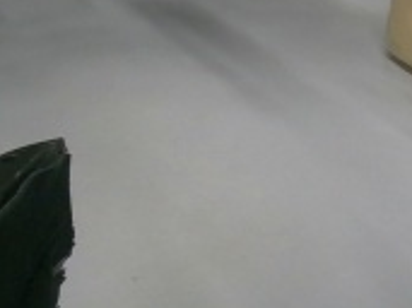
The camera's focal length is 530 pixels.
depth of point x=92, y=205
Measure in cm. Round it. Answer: 25 cm
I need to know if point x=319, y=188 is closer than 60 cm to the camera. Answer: yep
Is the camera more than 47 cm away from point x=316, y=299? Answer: nope
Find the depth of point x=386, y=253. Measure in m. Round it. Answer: 0.21 m
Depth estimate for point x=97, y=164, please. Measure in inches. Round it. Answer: 11 in
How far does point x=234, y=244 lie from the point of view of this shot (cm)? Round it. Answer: 23 cm
